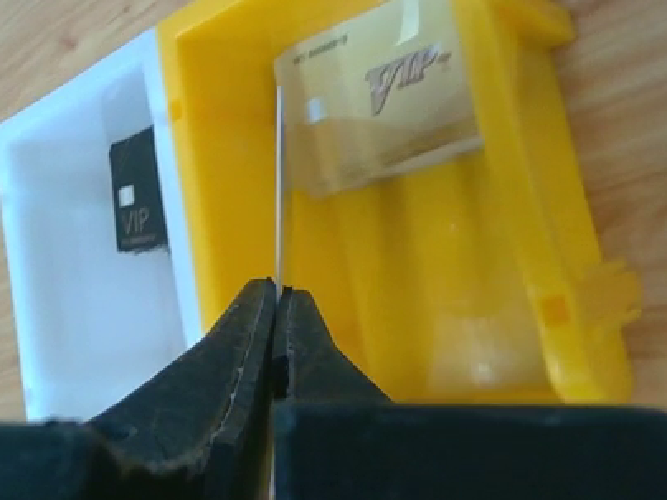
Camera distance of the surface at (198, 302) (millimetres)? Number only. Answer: 239
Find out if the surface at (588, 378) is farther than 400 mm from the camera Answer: No
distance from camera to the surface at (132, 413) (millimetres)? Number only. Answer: 83
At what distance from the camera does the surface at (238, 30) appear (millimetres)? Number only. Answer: 243
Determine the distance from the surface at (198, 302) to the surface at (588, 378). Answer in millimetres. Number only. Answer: 127
